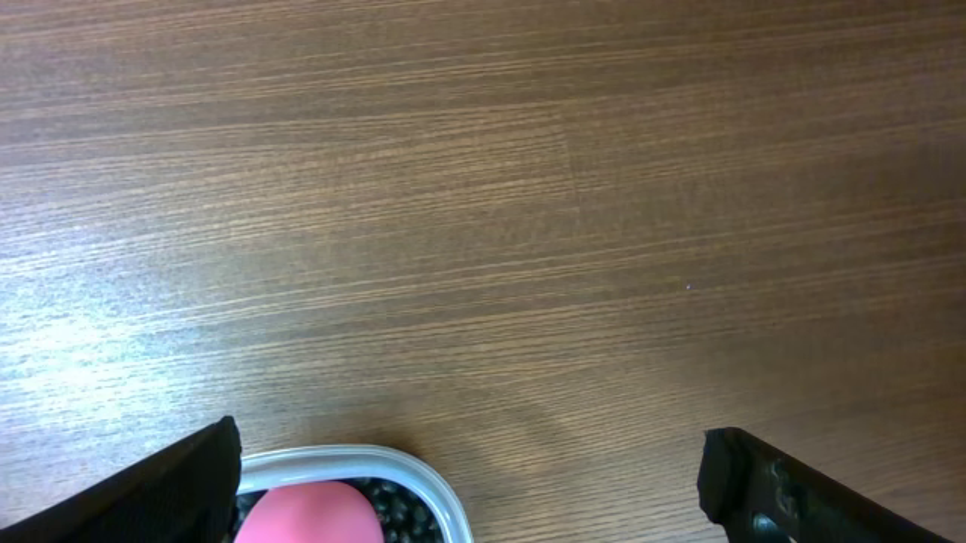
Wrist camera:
**Is the gripper going to be short of the pink scoop at <313, 512> even after moving 4 centimeters in the direction it points?
a) Yes b) No**
a)

**How much left-right adjustment before the fingers are lined up with the pink scoop at <313, 512>?
a) 6.9 centimeters right b) 6.9 centimeters left**
b)

